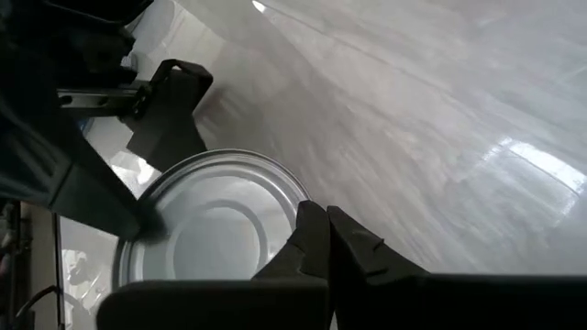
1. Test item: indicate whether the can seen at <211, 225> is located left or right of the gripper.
left
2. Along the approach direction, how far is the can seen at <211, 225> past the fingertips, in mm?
11
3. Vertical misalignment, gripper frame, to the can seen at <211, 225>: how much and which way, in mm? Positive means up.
-11
